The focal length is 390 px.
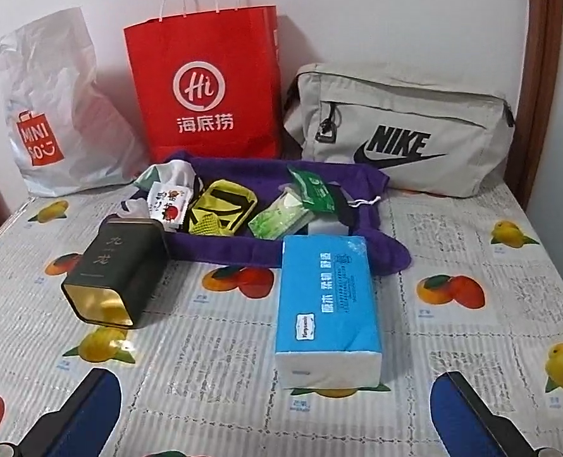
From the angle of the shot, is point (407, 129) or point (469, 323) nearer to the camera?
point (469, 323)

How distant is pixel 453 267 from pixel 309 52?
0.450 meters

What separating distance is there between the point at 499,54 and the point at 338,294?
0.611 metres

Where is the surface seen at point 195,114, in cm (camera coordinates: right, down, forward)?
(-13.9, -18.8, 61.1)

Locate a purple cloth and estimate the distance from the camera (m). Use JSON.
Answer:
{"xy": [218, 249], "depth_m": 0.457}

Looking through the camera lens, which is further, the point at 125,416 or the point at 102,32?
the point at 102,32

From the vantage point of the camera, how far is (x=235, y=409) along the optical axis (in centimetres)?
30.7

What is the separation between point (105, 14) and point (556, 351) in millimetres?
877

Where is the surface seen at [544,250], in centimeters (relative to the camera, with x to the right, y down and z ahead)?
(37.4, 2.3, 46.4)

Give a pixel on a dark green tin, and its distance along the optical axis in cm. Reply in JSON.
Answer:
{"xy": [117, 277], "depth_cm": 36.5}

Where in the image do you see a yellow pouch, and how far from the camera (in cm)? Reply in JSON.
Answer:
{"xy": [221, 208], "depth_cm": 53.0}

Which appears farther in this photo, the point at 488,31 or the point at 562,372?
the point at 488,31

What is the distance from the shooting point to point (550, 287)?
405mm

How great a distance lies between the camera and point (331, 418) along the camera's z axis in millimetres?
296

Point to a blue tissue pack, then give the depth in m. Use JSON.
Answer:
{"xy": [327, 306], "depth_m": 0.325}

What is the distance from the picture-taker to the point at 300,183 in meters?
0.511

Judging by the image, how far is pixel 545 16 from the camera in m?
0.519

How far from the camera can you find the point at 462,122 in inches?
21.19

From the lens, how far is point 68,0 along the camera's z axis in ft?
1.934

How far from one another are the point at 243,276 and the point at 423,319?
0.686 ft

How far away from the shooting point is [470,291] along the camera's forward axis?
40.7cm
